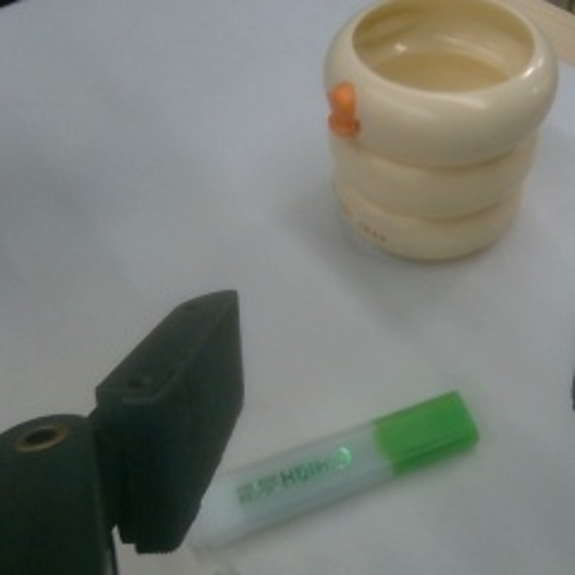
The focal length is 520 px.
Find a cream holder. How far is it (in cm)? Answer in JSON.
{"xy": [442, 132], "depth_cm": 20.3}
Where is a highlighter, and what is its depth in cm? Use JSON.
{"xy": [341, 470], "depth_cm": 20.4}
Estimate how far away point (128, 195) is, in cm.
31.0
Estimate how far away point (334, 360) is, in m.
0.247
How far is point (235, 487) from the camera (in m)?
0.200
